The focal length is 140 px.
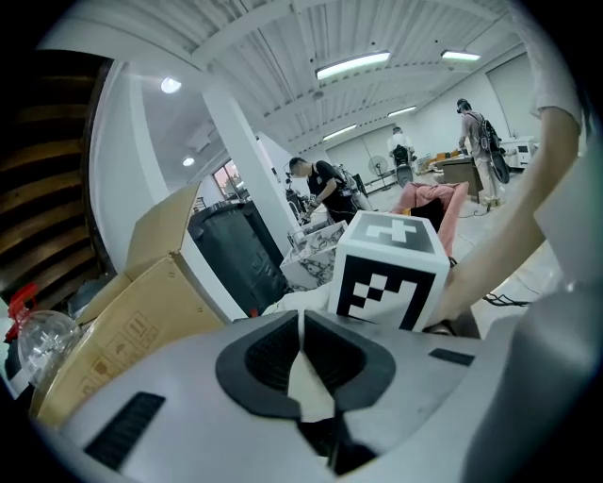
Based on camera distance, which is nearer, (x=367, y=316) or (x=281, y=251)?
(x=367, y=316)

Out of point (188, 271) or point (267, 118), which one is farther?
point (267, 118)

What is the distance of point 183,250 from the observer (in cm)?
52.1

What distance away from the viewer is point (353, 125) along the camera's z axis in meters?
3.836

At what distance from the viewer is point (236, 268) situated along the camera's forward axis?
33.83 inches

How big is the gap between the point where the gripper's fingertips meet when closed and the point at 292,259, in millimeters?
855

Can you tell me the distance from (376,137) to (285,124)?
3771 mm

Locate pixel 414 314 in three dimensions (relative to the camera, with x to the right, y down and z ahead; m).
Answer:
(0.066, 0.043, 0.065)

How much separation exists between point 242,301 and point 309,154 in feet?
19.097

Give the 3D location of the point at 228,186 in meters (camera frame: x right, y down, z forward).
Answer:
(-3.380, -2.570, 5.995)

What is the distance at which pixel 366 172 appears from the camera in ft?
16.297

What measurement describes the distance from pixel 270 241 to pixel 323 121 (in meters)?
4.202

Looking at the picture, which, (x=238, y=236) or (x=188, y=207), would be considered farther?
(x=238, y=236)

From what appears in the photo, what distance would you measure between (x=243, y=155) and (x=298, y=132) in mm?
3579

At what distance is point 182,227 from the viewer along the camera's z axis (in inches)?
12.47

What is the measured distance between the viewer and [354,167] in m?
5.003

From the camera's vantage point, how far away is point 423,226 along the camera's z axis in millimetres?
87

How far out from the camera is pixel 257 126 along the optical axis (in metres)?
2.305

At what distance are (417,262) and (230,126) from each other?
1625 mm

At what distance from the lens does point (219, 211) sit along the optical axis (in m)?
0.847

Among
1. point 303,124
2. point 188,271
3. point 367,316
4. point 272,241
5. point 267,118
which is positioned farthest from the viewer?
point 303,124

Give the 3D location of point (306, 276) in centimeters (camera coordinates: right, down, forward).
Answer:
(3.5, 21.3, 83.3)

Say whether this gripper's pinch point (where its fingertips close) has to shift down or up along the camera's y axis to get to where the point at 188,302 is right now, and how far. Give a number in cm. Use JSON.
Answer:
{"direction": "down", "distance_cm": 10.4}

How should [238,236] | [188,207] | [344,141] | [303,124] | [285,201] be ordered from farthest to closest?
[344,141], [303,124], [285,201], [238,236], [188,207]

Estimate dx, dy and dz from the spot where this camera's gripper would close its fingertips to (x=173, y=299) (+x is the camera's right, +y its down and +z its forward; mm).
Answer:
(-309, 85, 147)

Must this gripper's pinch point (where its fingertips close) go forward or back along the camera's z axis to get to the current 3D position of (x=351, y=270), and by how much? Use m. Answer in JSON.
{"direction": "back", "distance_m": 0.030}

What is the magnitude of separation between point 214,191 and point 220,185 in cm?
52.4
